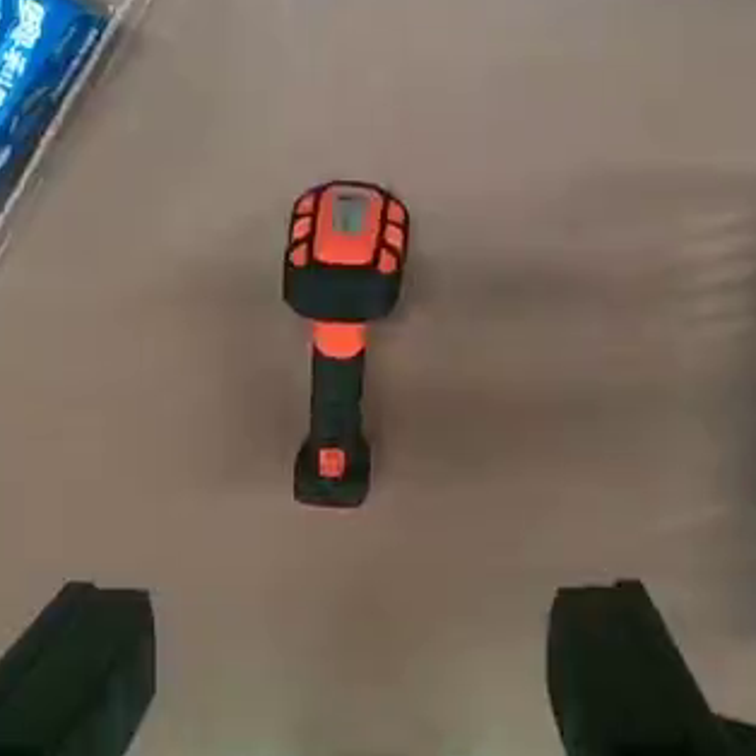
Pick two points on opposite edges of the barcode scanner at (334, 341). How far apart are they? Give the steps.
Real size ≈ 20.0 cm
Edges: (311, 505), (357, 183)
Apparent size = √((357 - 311)² + (505 - 183)²) = 325 px
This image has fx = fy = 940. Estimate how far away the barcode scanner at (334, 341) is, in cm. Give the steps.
Depth = focal length · real size / apparent size = 940 · 20.0 / 325 = 57.8 cm
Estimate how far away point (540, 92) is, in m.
0.583
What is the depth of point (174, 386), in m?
0.628
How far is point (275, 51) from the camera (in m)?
0.576
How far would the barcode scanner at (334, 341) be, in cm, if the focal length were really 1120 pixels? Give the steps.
Depth = focal length · real size / apparent size = 1120 · 20.0 / 325 = 68.9 cm
